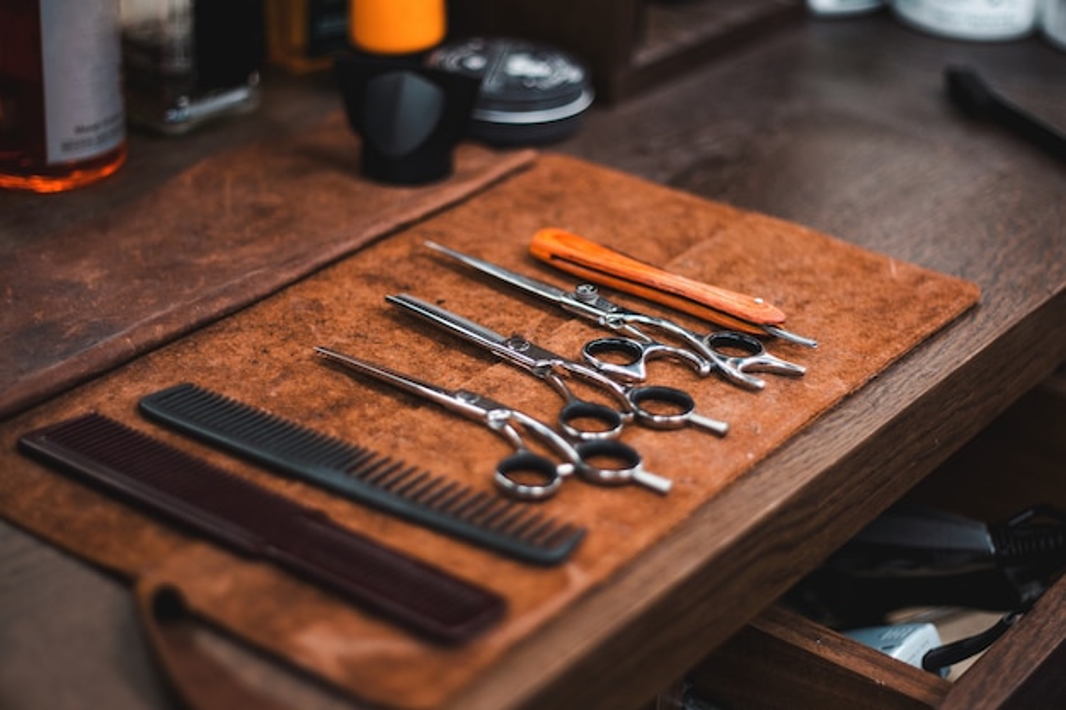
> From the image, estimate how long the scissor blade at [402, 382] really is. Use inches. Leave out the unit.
2.7
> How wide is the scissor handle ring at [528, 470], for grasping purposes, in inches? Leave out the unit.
0.9
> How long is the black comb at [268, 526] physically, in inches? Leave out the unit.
6.8
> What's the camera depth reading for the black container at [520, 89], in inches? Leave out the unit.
44.3
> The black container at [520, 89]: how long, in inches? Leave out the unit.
3.2
